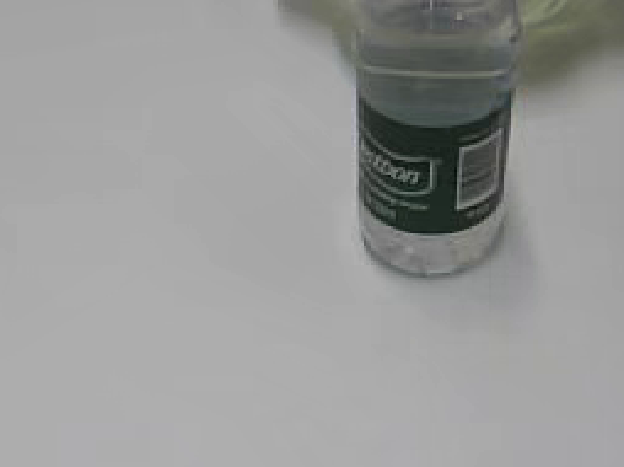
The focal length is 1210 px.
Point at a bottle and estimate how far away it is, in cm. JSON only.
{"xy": [438, 33], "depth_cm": 40.3}
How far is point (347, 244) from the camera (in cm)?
49.6
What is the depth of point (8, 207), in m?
0.515
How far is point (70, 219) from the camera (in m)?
0.509
